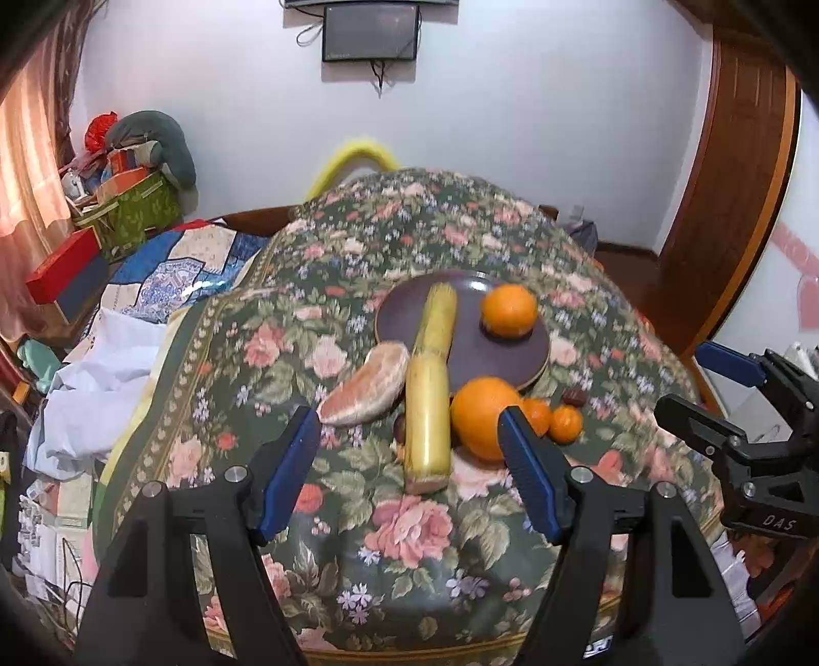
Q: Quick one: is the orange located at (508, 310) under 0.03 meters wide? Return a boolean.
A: False
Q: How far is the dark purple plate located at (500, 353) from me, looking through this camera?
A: 331 millimeters.
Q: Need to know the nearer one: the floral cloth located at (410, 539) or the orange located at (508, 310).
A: The floral cloth.
